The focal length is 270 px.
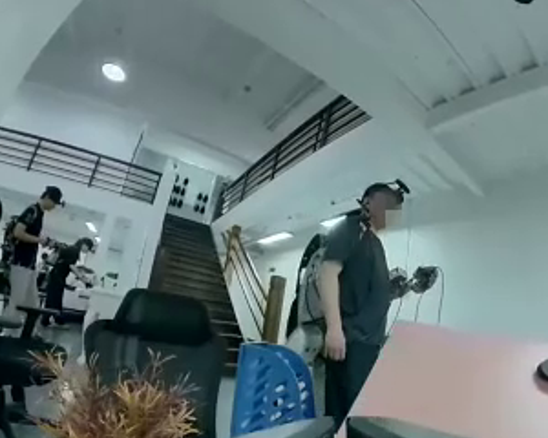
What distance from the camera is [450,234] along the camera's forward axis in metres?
2.63

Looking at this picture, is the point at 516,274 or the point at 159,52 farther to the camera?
the point at 159,52

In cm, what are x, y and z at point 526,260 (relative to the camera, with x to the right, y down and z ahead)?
(226.4, 25.5, 184.9)

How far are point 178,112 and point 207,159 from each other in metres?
1.23

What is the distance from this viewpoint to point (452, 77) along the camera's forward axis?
1648 mm

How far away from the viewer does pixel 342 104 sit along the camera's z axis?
3.27 meters

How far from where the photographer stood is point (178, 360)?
0.89 meters

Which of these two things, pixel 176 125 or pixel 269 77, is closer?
pixel 269 77

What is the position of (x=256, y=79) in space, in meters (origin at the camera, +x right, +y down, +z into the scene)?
(-0.360, -2.496, 4.963)

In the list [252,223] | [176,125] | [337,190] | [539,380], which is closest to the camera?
[539,380]

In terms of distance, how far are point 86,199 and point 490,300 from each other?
6287 millimetres

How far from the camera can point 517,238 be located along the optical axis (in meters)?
1.99

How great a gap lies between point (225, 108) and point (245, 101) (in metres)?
0.48

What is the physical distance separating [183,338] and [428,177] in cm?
293.3

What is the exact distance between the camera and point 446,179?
273.4 cm

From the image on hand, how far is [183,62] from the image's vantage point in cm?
473.7

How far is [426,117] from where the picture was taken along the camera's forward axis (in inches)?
77.08

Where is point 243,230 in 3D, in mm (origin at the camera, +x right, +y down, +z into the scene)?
(-555, 210, 5176)

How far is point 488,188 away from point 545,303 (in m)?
1.34

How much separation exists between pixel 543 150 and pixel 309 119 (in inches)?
111.04

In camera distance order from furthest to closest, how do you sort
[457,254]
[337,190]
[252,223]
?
[252,223]
[337,190]
[457,254]

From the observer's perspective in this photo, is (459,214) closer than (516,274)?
No

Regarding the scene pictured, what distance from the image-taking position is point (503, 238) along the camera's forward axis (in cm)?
211.8
